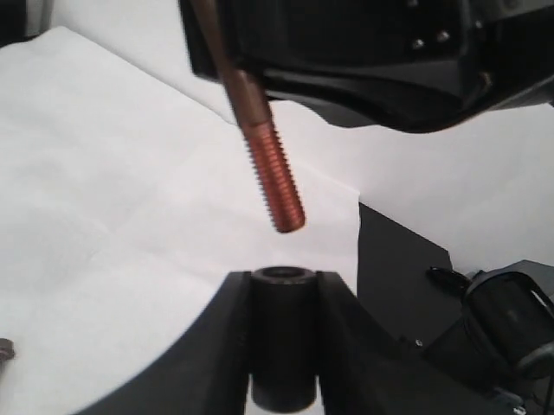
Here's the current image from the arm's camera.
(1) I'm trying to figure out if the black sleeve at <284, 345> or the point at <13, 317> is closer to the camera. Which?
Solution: the black sleeve at <284, 345>
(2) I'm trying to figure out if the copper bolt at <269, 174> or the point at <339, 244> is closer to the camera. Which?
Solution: the copper bolt at <269, 174>
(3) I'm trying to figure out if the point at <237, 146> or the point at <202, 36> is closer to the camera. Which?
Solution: the point at <202, 36>
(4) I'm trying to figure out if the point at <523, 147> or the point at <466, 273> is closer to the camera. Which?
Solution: the point at <523, 147>
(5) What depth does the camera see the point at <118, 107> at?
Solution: approx. 59.6 cm
